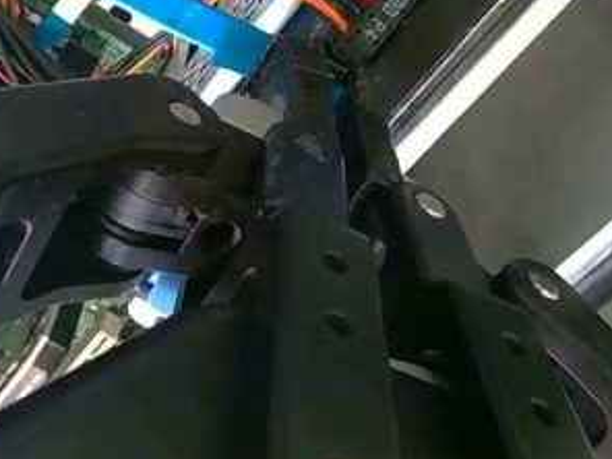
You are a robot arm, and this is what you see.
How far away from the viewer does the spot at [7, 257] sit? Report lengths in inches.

4 in

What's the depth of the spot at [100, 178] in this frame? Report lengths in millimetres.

97 mm

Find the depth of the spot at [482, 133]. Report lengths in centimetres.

27 cm

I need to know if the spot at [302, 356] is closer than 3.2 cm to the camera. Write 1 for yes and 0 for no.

0

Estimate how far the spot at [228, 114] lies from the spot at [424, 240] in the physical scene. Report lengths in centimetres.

3 cm

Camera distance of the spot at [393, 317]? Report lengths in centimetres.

11 cm

